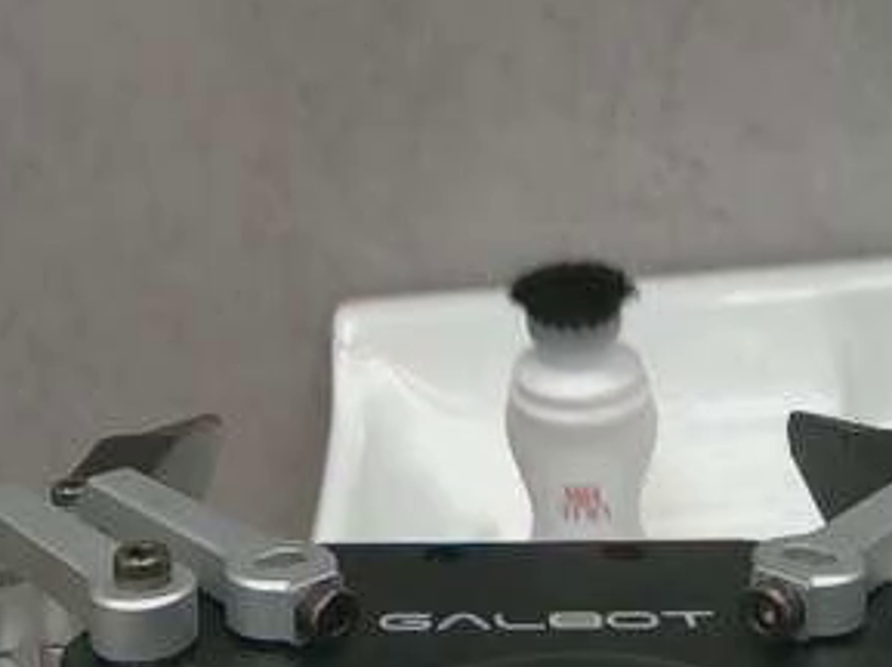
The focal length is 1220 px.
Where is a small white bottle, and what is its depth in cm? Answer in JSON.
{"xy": [578, 402], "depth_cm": 33.3}
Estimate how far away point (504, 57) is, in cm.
51.6
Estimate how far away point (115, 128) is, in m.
0.527
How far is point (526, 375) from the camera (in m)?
0.344
